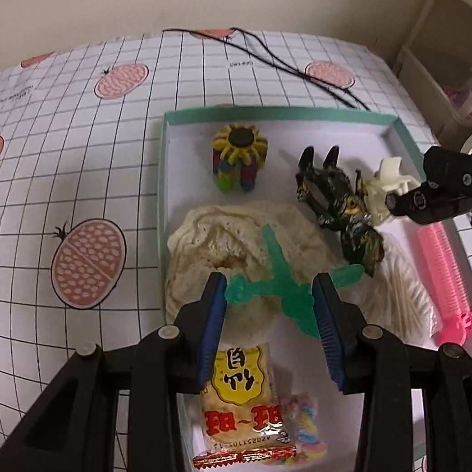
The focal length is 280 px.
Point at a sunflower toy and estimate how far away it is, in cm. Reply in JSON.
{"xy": [239, 158], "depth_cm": 18.3}
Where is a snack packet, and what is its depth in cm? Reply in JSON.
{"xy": [244, 405], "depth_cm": 11.5}
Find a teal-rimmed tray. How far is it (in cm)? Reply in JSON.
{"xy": [277, 113], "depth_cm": 23.4}
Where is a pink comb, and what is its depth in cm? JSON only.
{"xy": [444, 275], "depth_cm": 18.4}
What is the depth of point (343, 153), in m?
0.251
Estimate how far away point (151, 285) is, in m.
0.171
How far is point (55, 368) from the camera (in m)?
0.126
